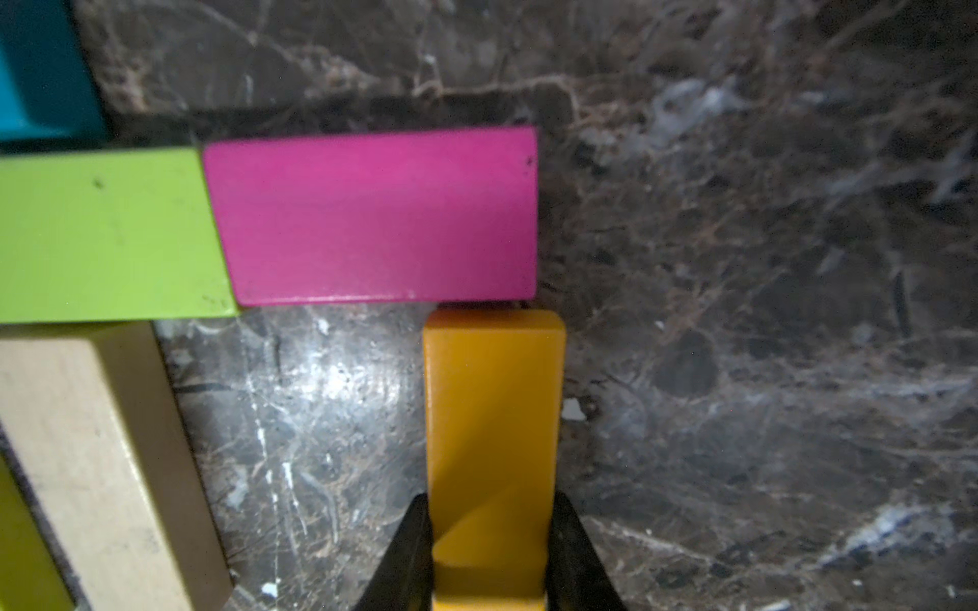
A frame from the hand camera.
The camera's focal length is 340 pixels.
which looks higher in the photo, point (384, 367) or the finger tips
point (384, 367)
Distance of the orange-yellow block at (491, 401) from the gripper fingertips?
1.6 inches
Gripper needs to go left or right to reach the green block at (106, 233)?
left
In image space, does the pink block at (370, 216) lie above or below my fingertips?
above
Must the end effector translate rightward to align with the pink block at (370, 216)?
nope
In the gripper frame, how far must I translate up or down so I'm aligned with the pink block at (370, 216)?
up by 2.9 inches
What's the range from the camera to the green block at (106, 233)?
2.6 inches
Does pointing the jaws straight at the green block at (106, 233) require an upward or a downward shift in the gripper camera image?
up
